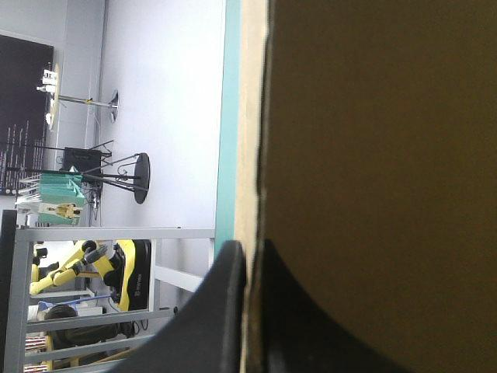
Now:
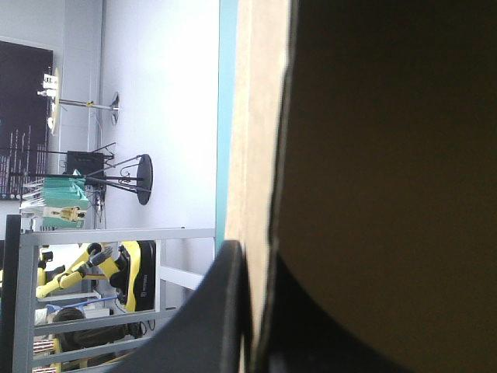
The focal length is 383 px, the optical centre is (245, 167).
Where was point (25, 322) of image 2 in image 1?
[17, 319]
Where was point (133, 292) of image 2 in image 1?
[126, 291]
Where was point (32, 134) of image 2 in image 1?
[30, 130]
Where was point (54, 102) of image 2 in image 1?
[53, 98]
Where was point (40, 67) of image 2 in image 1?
[40, 62]
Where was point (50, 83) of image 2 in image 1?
[50, 79]
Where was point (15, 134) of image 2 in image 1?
[13, 128]
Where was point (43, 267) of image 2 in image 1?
[36, 264]
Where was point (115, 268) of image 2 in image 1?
[109, 266]
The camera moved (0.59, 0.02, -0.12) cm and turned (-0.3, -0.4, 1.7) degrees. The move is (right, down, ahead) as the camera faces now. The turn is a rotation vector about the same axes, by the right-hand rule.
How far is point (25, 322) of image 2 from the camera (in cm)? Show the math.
Same point in image 1: (17, 319)
Lens distortion: small
With the camera's turn undone = (17, 319) rotated by (0.3, 0.4, -1.7) degrees = (26, 323)
Parallax in x = 26 - 25 = 1 px, too small to triangulate
Estimated depth ≈ 151.8 cm
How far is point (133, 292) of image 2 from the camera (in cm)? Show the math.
Same point in image 1: (126, 291)
Lens distortion: small
With the camera's turn undone = (126, 291) rotated by (0.3, 0.4, -1.7) degrees = (133, 292)
Parallax in x = 133 - 133 = 0 px, too small to triangulate
Estimated depth ≈ 324.3 cm
